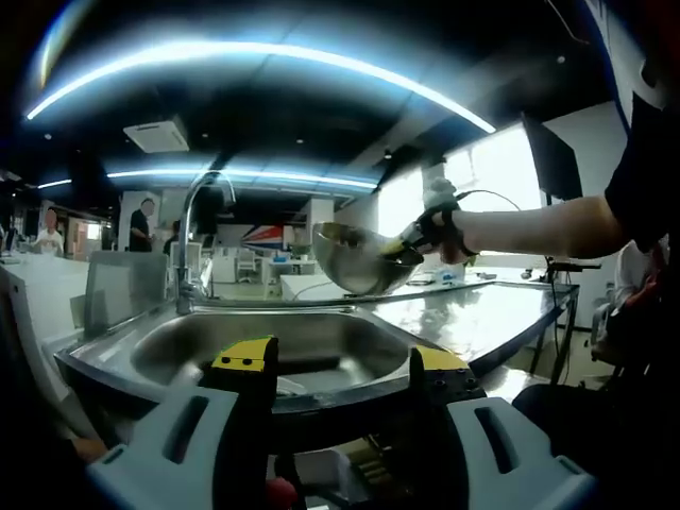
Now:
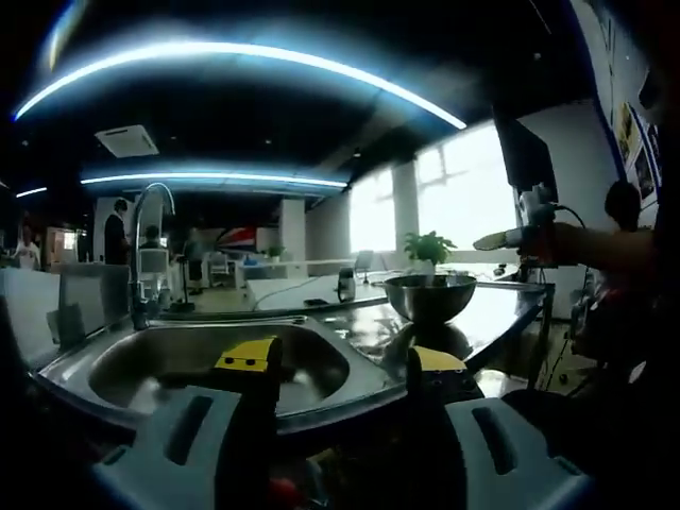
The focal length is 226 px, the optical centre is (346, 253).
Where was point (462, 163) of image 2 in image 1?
[491, 167]
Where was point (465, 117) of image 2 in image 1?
[494, 121]
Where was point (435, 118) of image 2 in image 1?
[464, 121]
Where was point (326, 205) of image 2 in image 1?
[355, 206]
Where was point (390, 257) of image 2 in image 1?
hidden
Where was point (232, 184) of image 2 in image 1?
[261, 182]
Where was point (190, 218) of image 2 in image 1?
[219, 214]
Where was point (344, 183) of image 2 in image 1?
[374, 184]
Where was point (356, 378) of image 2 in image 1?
hidden
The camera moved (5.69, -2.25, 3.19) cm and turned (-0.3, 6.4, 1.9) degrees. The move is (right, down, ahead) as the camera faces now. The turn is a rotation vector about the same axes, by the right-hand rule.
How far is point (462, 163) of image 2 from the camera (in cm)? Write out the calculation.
In image 1: (491, 167)
Lens distortion: too large to triangulate
Depth: about 246.0 cm
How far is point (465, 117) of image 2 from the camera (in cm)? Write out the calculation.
In image 1: (494, 121)
Lens distortion: too large to triangulate
Depth: about 222.5 cm
